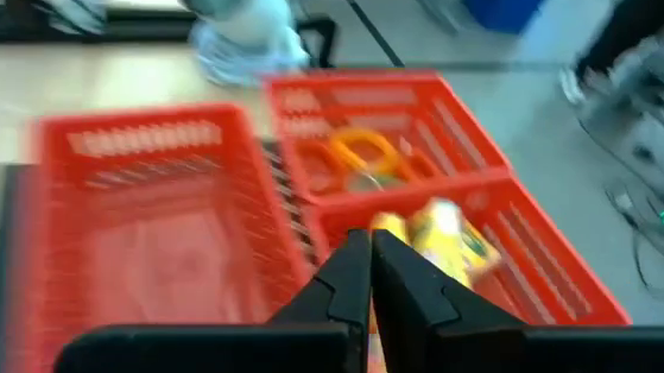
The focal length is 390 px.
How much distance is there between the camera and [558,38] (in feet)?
10.563

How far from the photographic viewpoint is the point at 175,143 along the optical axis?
238 mm

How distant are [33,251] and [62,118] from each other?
78mm

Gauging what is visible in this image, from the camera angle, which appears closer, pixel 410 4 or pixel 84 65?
pixel 84 65

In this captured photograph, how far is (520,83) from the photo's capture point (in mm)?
2589

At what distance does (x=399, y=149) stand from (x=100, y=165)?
0.725 ft

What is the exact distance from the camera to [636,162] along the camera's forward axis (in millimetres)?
2280

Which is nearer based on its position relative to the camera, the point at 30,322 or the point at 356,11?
the point at 30,322

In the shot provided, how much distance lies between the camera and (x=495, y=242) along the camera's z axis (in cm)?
27.4

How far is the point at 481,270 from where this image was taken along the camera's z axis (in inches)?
10.03

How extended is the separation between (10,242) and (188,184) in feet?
0.328

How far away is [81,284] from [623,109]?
325.8cm

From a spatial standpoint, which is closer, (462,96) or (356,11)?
(462,96)

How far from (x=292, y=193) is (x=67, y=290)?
4.69 inches

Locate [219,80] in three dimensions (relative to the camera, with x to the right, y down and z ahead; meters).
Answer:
(-0.161, -0.152, 0.545)

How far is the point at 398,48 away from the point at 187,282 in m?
2.567

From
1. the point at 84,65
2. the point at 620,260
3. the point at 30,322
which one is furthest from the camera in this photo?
the point at 620,260

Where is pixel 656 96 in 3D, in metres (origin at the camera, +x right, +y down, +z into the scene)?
(1.981, -0.548, 2.329)

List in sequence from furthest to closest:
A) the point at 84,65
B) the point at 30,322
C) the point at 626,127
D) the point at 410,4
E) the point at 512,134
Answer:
1. the point at 410,4
2. the point at 626,127
3. the point at 512,134
4. the point at 84,65
5. the point at 30,322

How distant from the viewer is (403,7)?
2.949 metres

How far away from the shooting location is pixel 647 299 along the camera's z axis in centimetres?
161.7

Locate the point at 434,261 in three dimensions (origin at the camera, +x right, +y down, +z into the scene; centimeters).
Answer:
(5.5, 4.1, 20.9)

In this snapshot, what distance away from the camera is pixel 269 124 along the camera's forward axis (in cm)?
51.6
